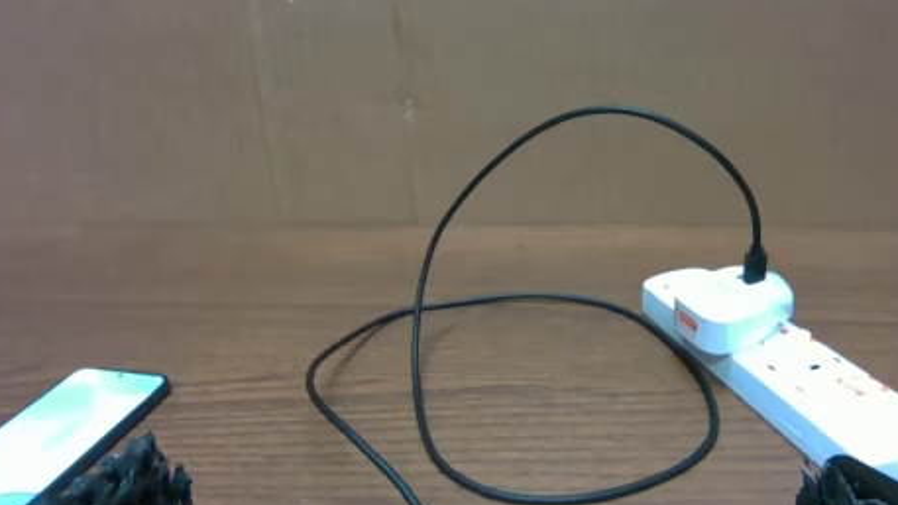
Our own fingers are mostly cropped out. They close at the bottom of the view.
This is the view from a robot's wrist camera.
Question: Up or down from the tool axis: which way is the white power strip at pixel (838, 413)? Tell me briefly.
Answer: The gripper should go down.

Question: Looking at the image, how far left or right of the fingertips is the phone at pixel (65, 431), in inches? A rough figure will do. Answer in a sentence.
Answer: Compared with the fingertips, the phone at pixel (65, 431) sits off to the side by 10 inches left.

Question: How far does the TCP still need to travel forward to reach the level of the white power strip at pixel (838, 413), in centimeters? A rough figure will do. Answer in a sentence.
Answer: The axial distance from the jaws to the white power strip at pixel (838, 413) is 20 centimeters.

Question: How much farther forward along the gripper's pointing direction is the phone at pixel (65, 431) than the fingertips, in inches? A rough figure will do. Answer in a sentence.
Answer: Depth-wise, along the approach, the phone at pixel (65, 431) lies in front of the fingers by 9 inches.

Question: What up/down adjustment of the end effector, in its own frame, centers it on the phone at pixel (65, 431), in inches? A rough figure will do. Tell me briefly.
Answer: It's 7 inches down in the gripper's frame.

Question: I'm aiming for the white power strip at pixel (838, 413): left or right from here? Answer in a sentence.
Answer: Horizontally, the white power strip at pixel (838, 413) is offset from the gripper to the right.

